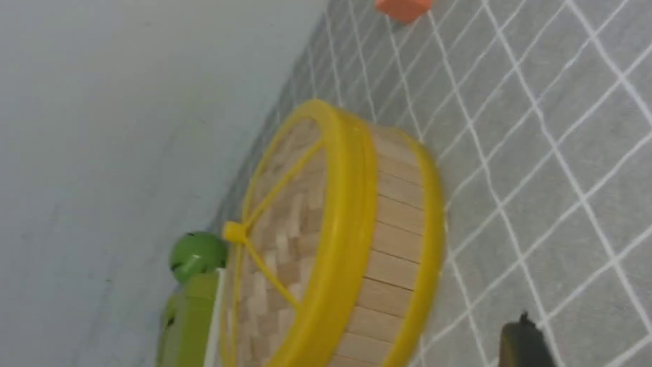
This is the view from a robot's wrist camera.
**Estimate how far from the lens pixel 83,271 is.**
86 centimeters.

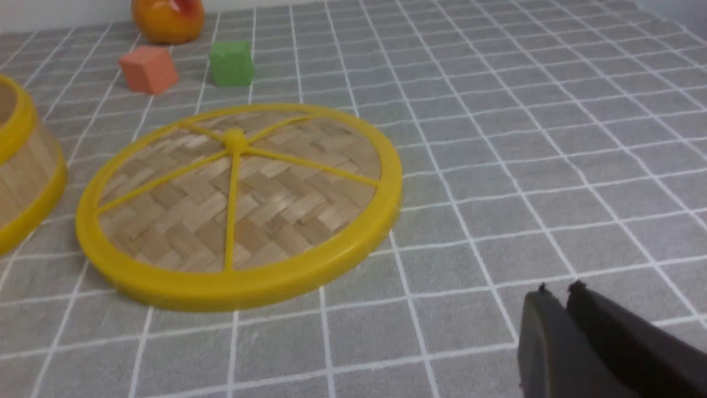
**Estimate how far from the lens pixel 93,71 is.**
58 centimeters.

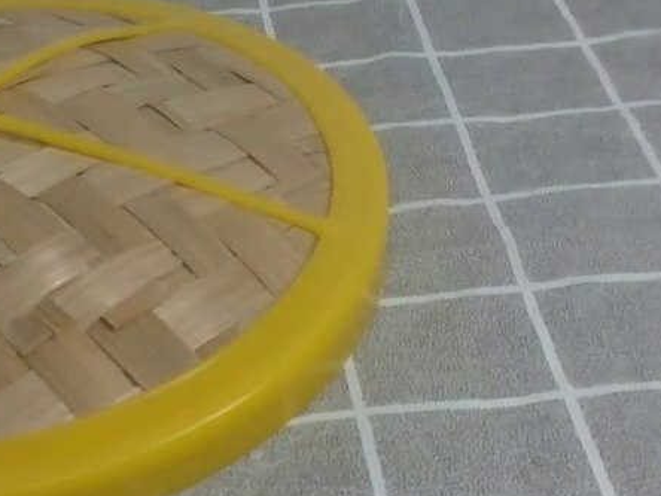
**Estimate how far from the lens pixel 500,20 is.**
45 centimeters.

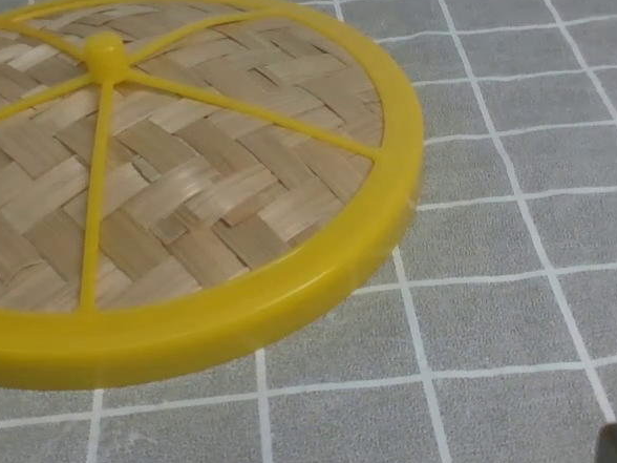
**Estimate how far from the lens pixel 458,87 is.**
39 centimeters.

